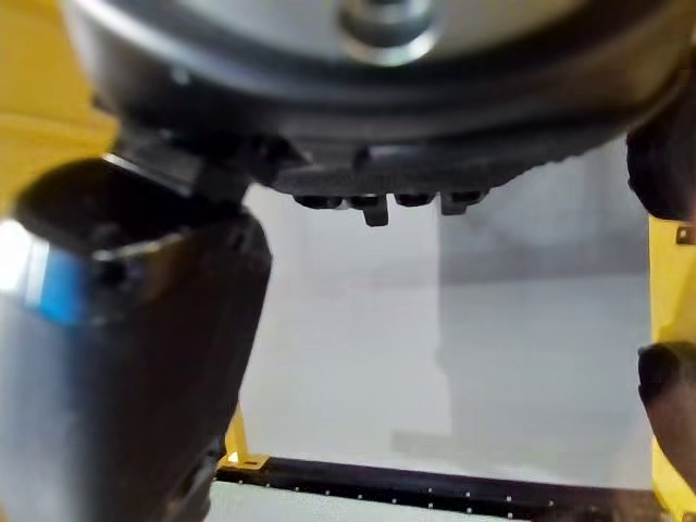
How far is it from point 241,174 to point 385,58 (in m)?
0.034

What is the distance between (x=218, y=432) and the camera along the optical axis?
0.203 feet

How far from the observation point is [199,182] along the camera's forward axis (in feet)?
0.202

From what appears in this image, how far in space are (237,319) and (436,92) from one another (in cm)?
5.2

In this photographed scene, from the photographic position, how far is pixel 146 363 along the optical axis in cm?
4.1

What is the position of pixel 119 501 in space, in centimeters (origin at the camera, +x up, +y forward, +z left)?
(-3.2, 4.6, 3.3)

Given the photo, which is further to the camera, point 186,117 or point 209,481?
point 209,481

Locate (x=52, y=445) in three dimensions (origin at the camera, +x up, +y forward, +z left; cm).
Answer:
(-2.0, 3.7, 3.5)

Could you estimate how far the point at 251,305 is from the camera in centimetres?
7.1

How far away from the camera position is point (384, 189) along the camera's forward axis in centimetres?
7.7

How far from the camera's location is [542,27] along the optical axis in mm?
44

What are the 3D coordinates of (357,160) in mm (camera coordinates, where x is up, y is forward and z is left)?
(20, 62, 0)

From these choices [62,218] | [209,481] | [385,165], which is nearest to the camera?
[62,218]

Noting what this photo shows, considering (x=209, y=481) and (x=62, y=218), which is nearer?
(x=62, y=218)

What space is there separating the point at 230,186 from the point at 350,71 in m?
0.032

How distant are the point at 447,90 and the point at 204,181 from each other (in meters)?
0.045

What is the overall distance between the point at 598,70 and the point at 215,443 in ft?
0.300

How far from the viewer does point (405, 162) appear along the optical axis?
0.063m

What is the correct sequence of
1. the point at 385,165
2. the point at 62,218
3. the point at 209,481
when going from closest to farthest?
1. the point at 62,218
2. the point at 385,165
3. the point at 209,481

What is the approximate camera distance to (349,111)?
2.09 inches

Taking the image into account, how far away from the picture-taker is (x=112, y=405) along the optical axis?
39 mm

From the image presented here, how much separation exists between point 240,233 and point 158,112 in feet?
0.078

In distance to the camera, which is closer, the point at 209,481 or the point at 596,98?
the point at 596,98
